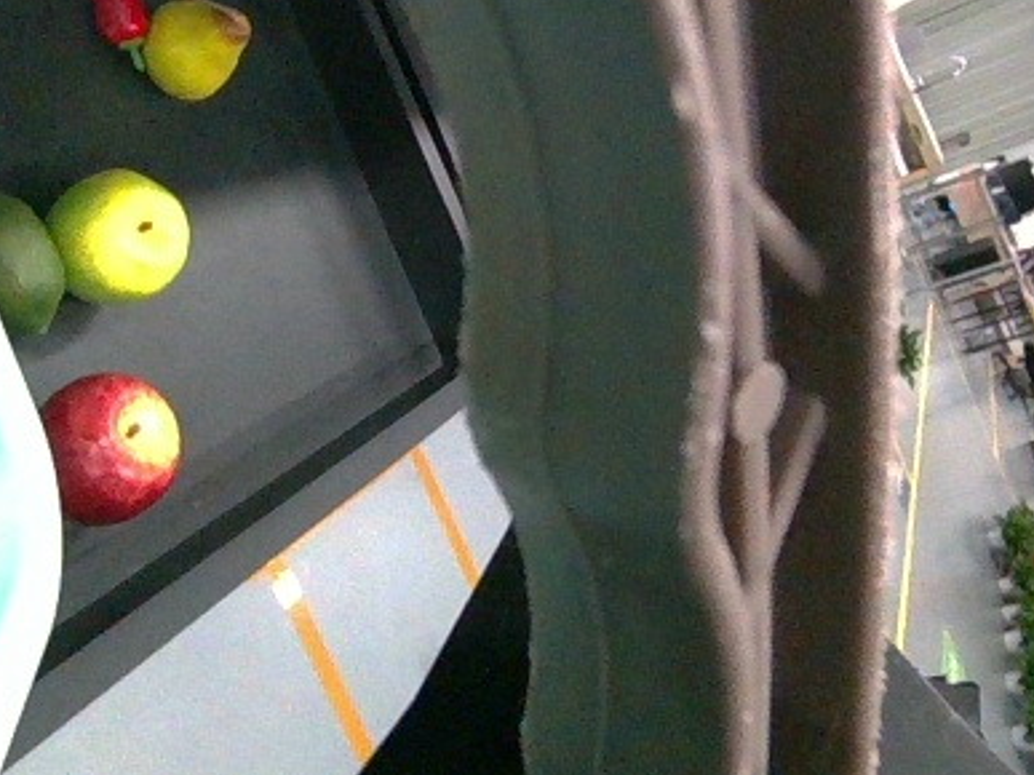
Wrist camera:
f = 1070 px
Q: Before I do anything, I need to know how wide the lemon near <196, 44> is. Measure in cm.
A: Around 6.1 cm.
